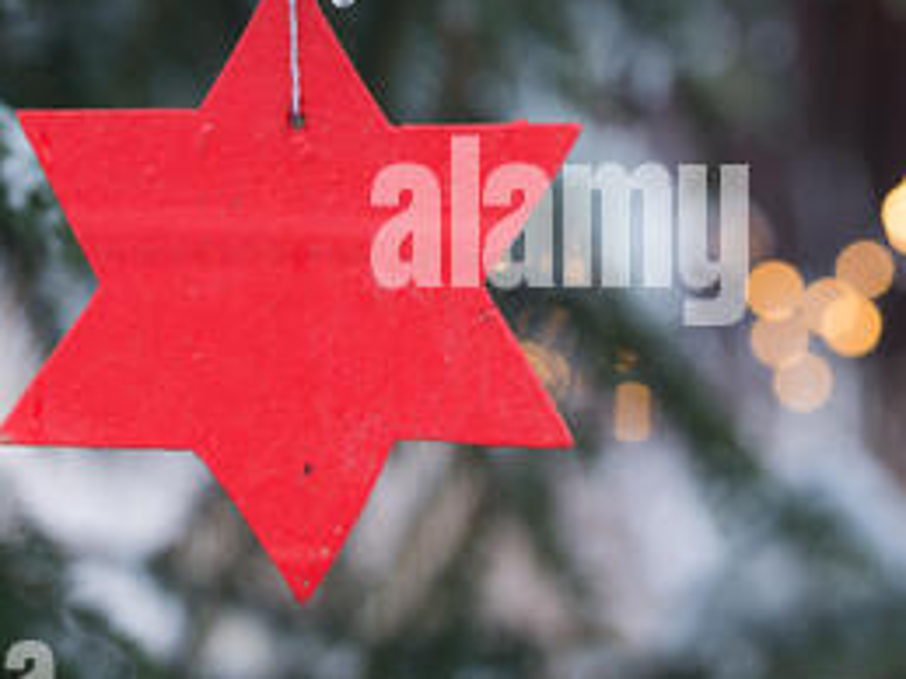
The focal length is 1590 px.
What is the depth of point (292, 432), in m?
0.262
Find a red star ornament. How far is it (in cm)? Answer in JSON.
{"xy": [285, 288], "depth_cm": 26.2}
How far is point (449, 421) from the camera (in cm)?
26.1
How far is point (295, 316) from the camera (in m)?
0.262
